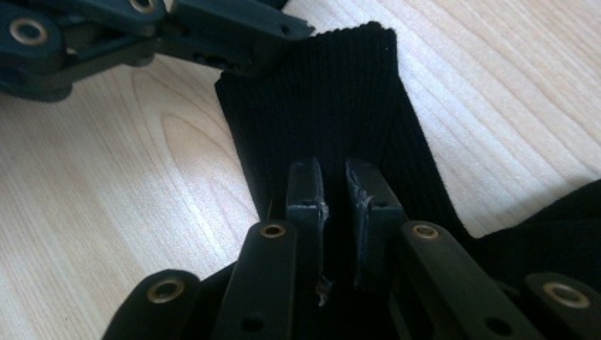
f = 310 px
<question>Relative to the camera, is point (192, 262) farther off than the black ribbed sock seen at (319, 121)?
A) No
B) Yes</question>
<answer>B</answer>
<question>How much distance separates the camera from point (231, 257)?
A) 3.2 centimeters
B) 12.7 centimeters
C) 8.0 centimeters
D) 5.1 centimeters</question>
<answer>B</answer>
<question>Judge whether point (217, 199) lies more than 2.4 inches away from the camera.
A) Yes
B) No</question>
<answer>A</answer>
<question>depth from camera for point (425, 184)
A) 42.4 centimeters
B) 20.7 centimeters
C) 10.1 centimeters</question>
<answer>C</answer>
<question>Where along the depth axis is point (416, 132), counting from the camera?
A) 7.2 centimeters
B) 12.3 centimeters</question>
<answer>B</answer>
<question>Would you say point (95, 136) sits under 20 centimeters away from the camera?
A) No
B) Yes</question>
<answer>B</answer>
